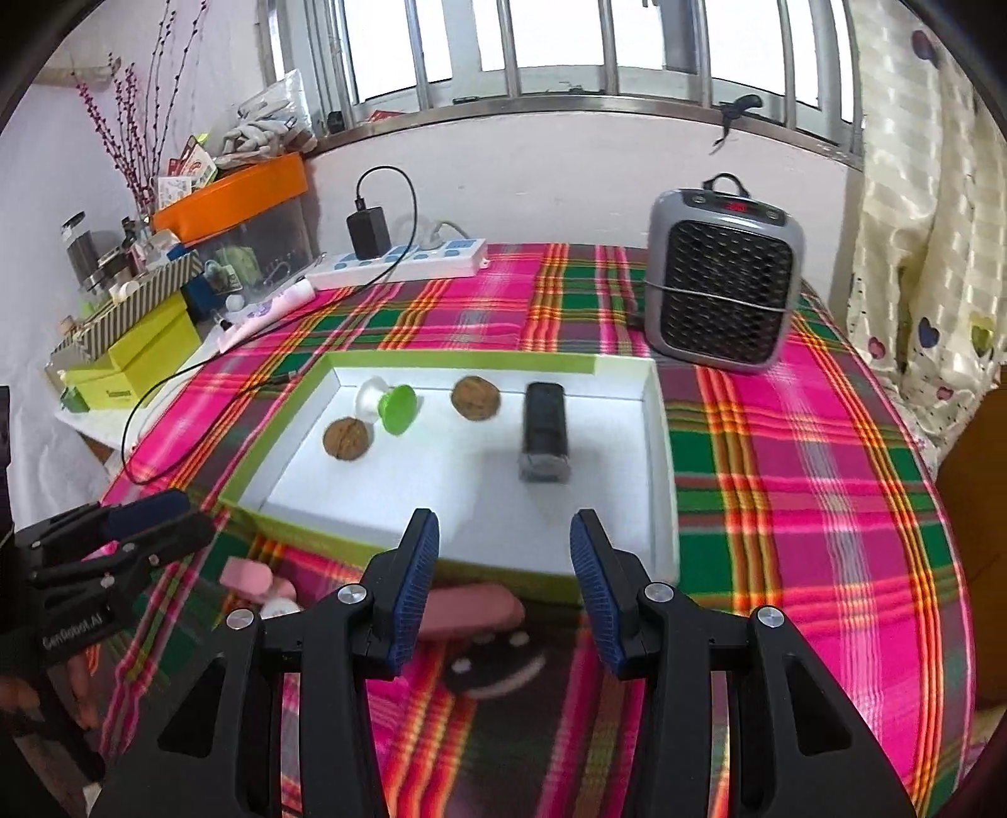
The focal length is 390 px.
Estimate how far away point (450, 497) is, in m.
0.211
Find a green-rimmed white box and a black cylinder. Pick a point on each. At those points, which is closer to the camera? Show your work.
Green-rimmed white box: pixel (661, 441), depth ~ 18.7 cm
Black cylinder: pixel (545, 431), depth ~ 21.1 cm
Compare the depths: 18.7 < 21.1
Answer: green-rimmed white box
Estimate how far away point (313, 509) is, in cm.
21.2
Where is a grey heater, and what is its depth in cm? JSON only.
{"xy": [724, 284], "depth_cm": 21.8}
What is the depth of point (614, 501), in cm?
19.7
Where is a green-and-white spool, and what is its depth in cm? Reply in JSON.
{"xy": [388, 403], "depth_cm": 23.3}
